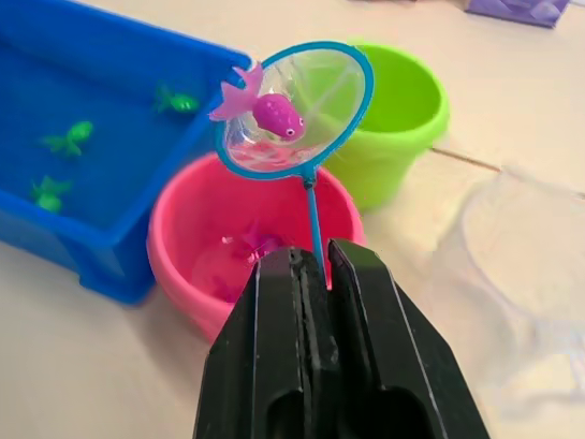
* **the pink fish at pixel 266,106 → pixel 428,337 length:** 0.147 metres
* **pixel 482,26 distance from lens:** 0.557 metres
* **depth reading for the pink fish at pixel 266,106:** 0.189 metres
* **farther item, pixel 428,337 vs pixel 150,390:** pixel 150,390
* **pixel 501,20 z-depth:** 0.578 metres
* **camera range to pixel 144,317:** 0.276 metres
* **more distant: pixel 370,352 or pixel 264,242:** pixel 264,242
